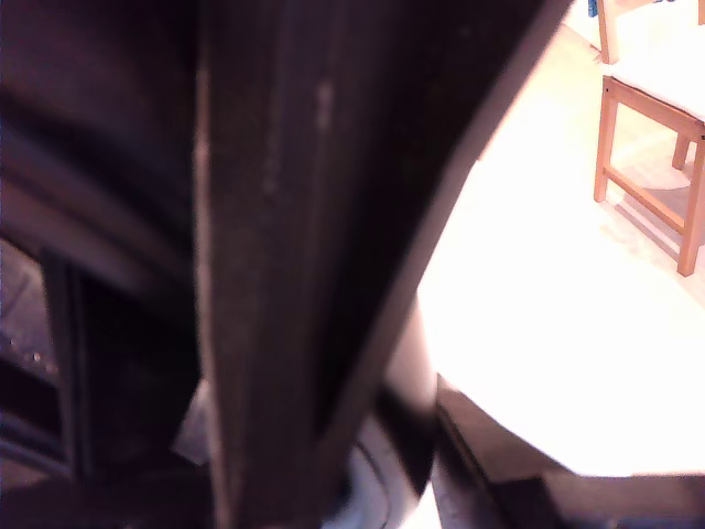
Does pixel (632, 94) lie farther from the camera than pixel (122, 229)? Return JSON. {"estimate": true}
Estimate depth: pixel (366, 209). (in cm) Round it. Return JSON. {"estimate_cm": 7}
Estimate how far from the lens pixel (141, 209) is. (in cm) Round it. Return JSON. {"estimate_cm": 8}
Tell me how far into the scene pixel (253, 138) sits, measured from the camera. (in cm) Round it. Return JSON. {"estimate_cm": 6}
Please tell me the depth of pixel (299, 266) as seen from the camera. (in cm) Round it. Return JSON. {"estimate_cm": 6}
